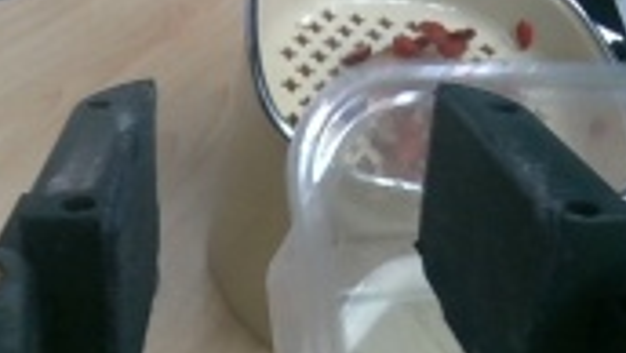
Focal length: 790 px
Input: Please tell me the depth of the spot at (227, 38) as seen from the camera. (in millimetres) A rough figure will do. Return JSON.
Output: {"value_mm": 470}
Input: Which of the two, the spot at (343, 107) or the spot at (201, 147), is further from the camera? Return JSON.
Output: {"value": "spot at (201, 147)"}
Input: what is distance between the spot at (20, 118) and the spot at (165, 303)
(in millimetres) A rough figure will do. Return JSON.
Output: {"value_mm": 129}
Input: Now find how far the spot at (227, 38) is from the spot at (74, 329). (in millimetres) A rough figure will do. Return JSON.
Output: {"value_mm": 406}
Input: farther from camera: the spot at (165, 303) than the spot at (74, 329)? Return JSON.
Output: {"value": true}
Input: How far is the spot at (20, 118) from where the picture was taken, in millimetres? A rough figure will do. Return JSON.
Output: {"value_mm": 391}
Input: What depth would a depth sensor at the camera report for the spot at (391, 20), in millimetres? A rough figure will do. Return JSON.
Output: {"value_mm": 341}
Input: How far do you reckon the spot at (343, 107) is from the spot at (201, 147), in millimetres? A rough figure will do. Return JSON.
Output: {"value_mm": 258}
